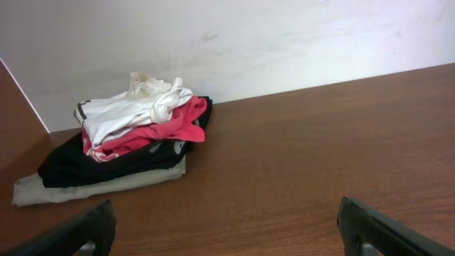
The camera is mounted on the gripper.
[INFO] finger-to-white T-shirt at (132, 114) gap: 331 mm
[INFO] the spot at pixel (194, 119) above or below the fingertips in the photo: above
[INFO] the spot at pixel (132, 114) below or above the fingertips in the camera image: above
